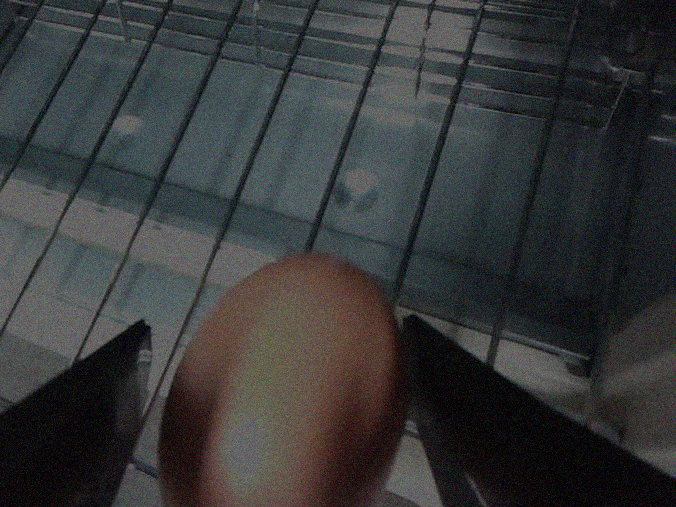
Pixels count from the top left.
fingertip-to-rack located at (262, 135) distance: 4.3 inches
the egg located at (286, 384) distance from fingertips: 0.8 inches
